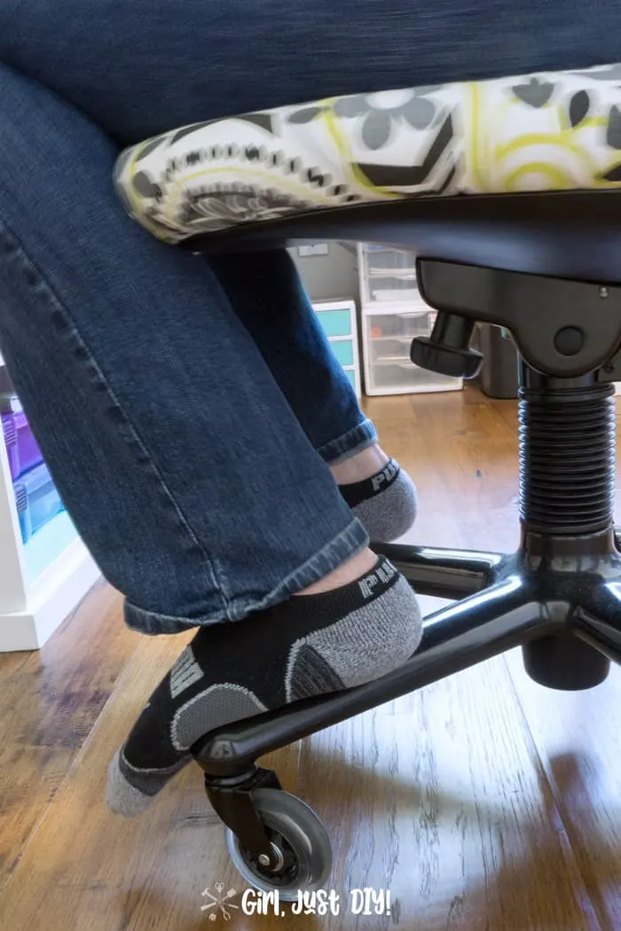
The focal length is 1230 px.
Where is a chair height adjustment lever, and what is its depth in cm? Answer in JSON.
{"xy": [448, 348], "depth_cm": 92.2}
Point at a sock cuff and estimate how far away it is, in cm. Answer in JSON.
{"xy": [336, 599], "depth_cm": 82.9}
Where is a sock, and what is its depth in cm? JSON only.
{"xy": [265, 673], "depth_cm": 84.3}
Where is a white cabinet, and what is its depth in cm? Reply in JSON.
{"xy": [394, 323], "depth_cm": 299.1}
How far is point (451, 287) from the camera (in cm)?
87.8
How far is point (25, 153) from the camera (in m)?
0.780
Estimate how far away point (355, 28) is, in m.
0.726
